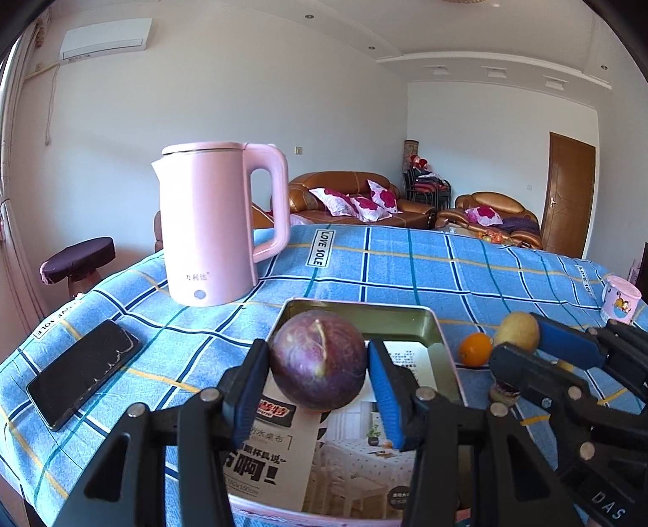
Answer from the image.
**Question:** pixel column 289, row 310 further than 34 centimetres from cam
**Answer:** Nope.

